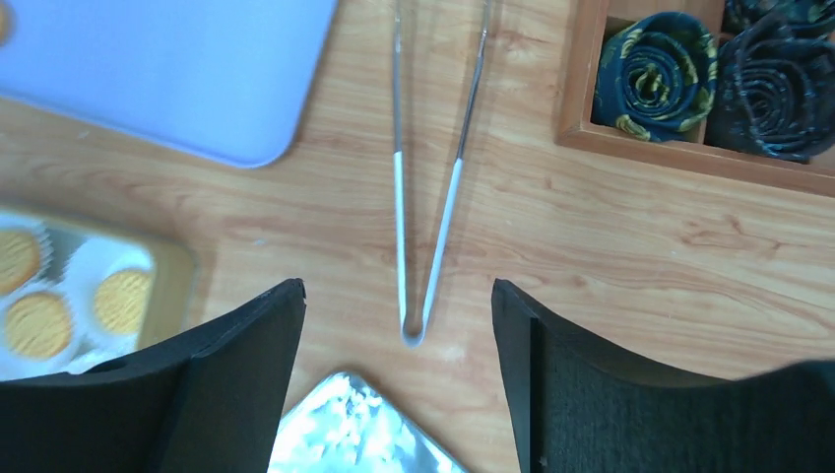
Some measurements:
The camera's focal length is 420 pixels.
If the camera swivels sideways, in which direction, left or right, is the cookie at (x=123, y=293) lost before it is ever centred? right
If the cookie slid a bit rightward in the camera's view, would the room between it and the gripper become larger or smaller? smaller
